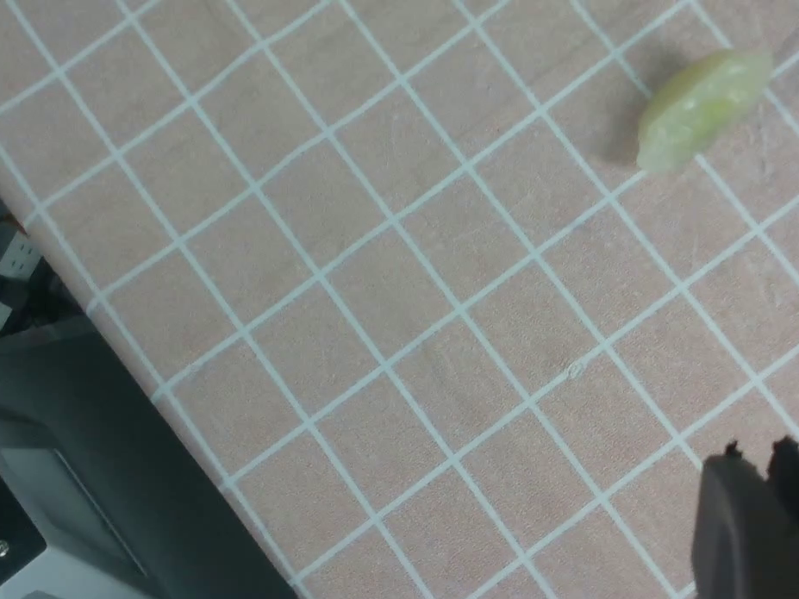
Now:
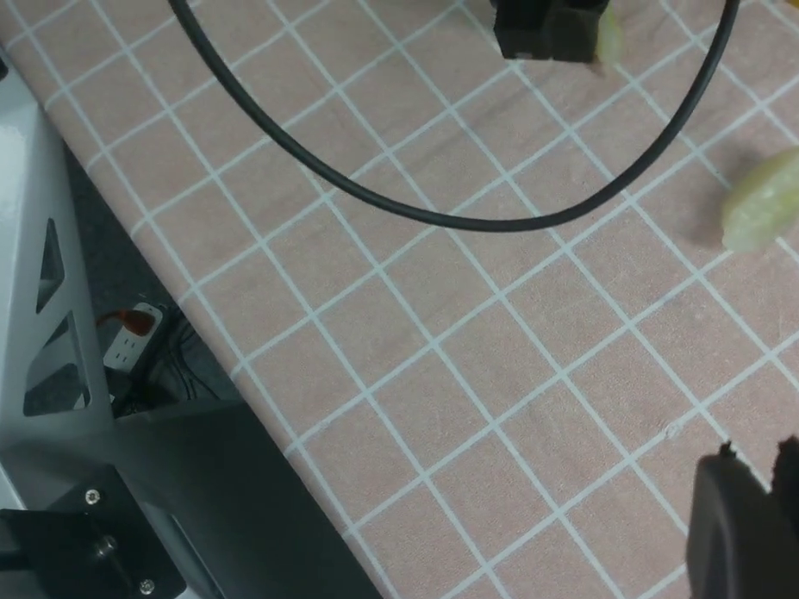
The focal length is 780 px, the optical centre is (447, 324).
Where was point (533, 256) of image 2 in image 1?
[430, 175]
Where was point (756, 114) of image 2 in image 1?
[683, 8]
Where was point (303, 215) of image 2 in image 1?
[166, 123]
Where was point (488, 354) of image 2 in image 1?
[379, 287]
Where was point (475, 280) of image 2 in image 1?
[364, 202]
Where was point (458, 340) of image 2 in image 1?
[346, 271]
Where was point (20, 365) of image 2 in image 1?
out of view
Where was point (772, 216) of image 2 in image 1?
[692, 131]
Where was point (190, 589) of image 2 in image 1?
[52, 547]
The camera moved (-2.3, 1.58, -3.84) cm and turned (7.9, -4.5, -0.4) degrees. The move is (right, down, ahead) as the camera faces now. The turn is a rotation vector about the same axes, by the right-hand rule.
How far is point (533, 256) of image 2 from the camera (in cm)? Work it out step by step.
In image 1: (430, 175)
Lens distortion: small
Corrected for the turn = (430, 175) rotated by (-7.9, 4.5, 0.4) degrees = (492, 284)
Parallax in x = 492 - 533 = -41 px
Pixels from centre = 492 - 447 = 45 px
Depth = (focal length * move right - pixels from centre * move ahead) / parallax = (780 * (-2.3) - 45 * (-3.84)) / (-41) = (-1794 - (-172.8)) / (-41) = -1621.2 / (-41) = 39.5 cm
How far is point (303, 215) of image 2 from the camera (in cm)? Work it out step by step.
In image 1: (166, 123)
Lens distortion: small
Corrected for the turn = (166, 123) rotated by (-7.9, 4.5, 0.4) degrees = (241, 236)
Parallax in x = 241 - 303 = -62 px
Pixels from centre = 241 - 447 = -206 px
Depth = (focal length * move right - pixels from centre * move ahead) / parallax = (780 * (-2.3) - (-206) * (-3.84)) / (-62) = (-1794 - 791.04) / (-62) = -2585.04 / (-62) = 41.7 cm
